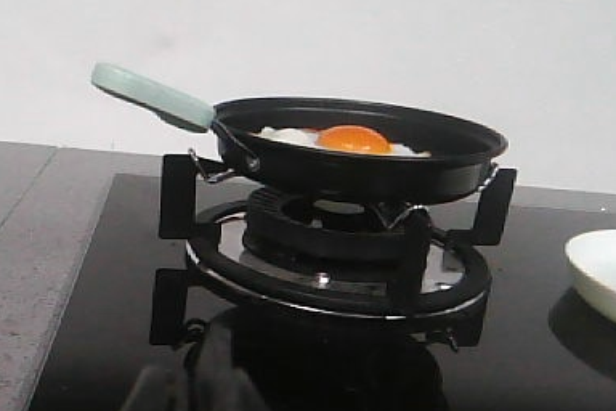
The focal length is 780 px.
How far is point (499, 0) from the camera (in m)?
0.691
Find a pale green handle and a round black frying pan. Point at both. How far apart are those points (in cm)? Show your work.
Pale green handle: at (180, 109), depth ≈ 37.0 cm
Round black frying pan: at (299, 170), depth ≈ 38.3 cm
Difference in the image plane ≈ 6.4 cm
Depth difference = 38.3 − 37.0 = 1.3 cm
Straight-line distance = √(difference in the image plane² + depth difference²) = √(6.4² + 1.3²) = 6.5 cm
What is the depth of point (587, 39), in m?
0.703
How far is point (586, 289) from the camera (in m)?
0.423
